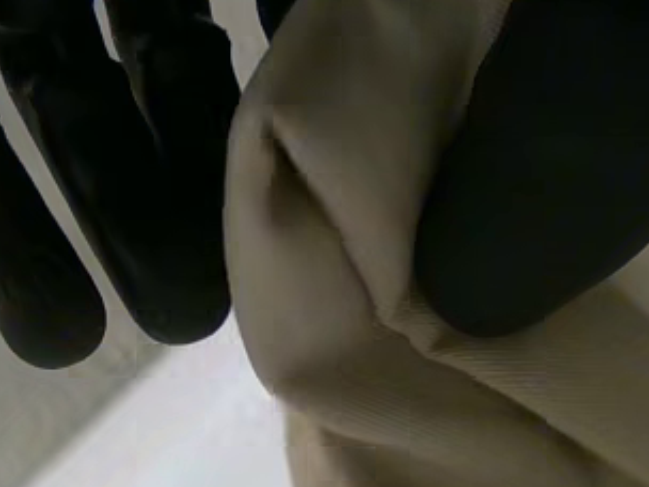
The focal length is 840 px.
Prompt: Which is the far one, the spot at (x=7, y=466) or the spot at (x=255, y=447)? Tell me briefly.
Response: I'd go with the spot at (x=7, y=466).

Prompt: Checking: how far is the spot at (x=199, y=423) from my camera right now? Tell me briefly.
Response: Depth: 52.3 cm.

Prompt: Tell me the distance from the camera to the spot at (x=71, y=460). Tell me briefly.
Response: Roughly 62.7 cm.

